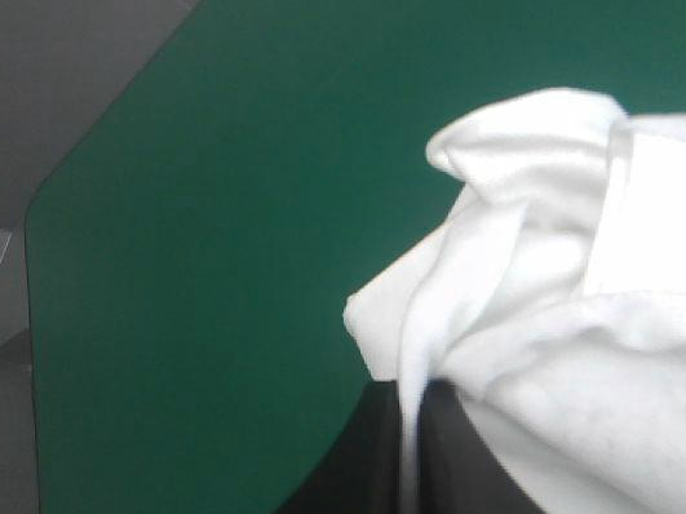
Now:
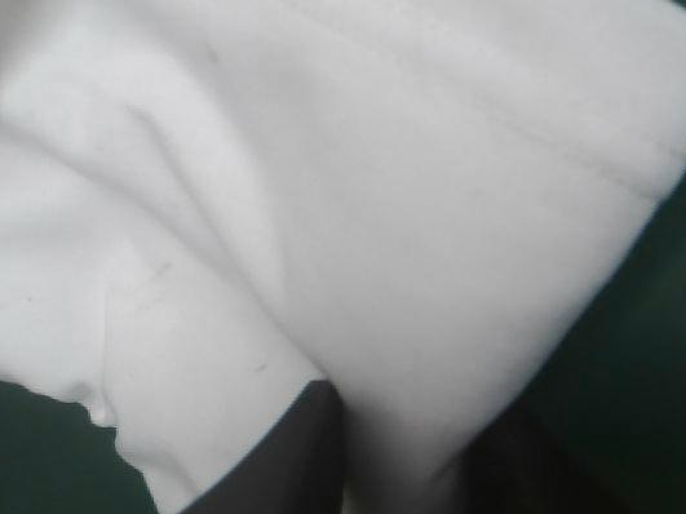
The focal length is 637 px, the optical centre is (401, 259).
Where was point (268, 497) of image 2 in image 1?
on the gripper
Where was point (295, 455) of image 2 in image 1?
on the gripper
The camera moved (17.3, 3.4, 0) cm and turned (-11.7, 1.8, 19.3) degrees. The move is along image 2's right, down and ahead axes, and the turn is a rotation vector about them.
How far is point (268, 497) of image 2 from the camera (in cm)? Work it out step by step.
Same point in image 1: it moves with the camera, so can't triangulate
Estimated depth ≈ 7.9 cm
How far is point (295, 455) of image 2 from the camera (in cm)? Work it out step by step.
Same point in image 1: it moves with the camera, so can't triangulate
Estimated depth ≈ 9.0 cm
